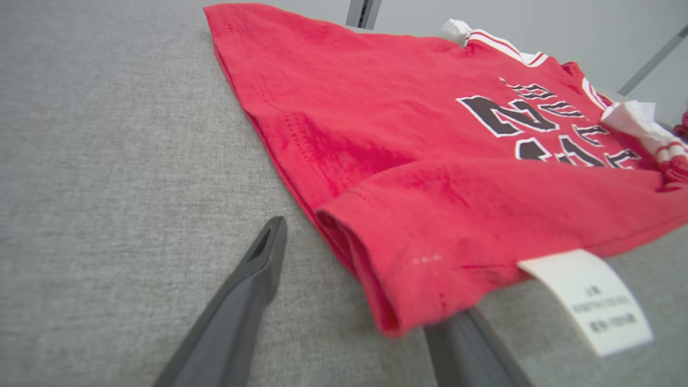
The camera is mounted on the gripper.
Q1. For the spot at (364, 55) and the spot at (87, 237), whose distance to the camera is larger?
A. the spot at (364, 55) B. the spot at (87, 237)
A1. A. the spot at (364, 55)

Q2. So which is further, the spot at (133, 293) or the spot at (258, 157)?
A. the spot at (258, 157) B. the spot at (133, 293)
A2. A. the spot at (258, 157)

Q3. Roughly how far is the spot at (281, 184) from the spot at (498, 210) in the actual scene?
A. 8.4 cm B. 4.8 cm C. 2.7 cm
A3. A. 8.4 cm

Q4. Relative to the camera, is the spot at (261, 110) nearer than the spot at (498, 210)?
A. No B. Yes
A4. A. No

